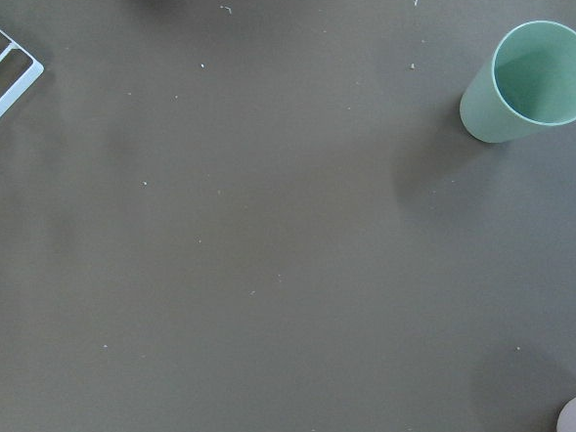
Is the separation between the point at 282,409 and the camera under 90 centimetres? Yes.
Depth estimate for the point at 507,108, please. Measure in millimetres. 309 millimetres.
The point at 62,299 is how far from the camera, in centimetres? 36.3 centimetres.
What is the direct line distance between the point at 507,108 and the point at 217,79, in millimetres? 227 millimetres.
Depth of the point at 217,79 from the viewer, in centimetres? 38.5 centimetres.
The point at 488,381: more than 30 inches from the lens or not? No.
